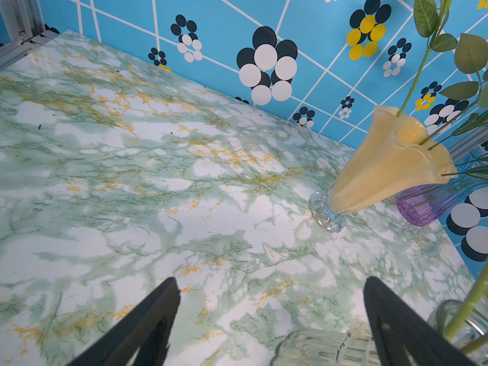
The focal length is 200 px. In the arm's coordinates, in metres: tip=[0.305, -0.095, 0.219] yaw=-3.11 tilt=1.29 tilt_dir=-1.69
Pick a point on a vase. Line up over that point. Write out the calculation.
Vase: pixel (391, 164)
Where the gripper would land: (181, 346)
Error right in the picture ≈ 0.203 m
Error up in the picture ≈ 0.184 m
Picture right, in the arm's axes = (cos(yaw), sin(yaw)) = (cos(-3.11), sin(-3.11)) = (-1.000, -0.032)
Picture up, in the arm's axes = (-sin(yaw), cos(yaw)) = (0.032, -1.000)
Move = error right * picture right + error up * picture up = 0.203 * (-1.000, -0.032) + 0.184 * (0.032, -1.000) = (-0.197, -0.190) m
Goal = tip + move = (0.305, -0.095) + (-0.197, -0.190) = (0.108, -0.285) m
Distance to move = sqrt((-0.197)^2 + (-0.190)^2) = 0.274 m
Lined up before moving (within 0.02 m)? 0.274 >= 0.02, so no
